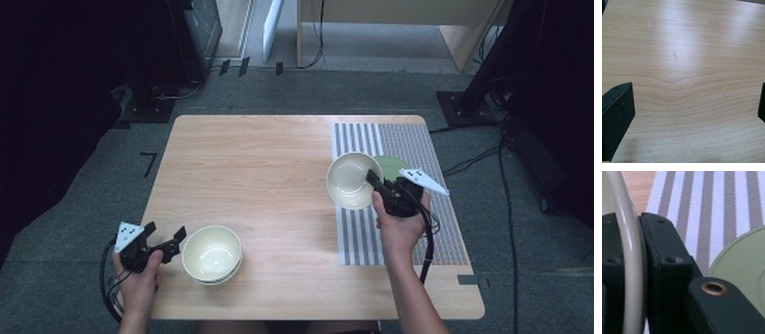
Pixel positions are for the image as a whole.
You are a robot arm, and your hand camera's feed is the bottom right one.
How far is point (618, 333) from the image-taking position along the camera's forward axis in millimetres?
78

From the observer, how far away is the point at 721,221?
315 millimetres

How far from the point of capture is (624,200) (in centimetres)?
8.0

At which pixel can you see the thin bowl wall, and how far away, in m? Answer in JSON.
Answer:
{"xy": [631, 264], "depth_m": 0.076}

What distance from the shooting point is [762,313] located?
242 millimetres

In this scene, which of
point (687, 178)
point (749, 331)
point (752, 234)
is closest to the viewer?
point (749, 331)

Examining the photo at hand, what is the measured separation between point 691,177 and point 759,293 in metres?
0.173

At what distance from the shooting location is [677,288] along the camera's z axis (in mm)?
77

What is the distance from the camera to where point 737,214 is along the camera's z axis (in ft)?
1.047

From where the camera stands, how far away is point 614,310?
0.251 feet

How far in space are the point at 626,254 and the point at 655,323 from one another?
18 millimetres

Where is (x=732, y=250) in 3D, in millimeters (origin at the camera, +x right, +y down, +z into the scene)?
(40, -2, 285)

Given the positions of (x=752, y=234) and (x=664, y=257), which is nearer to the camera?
(x=664, y=257)

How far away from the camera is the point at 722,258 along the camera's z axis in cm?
28.1

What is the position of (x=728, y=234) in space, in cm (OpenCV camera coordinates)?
(3.9, -1.7, 30.4)

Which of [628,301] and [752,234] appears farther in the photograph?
[752,234]

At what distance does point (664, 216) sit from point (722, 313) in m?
0.273

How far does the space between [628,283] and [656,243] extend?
0.015 m
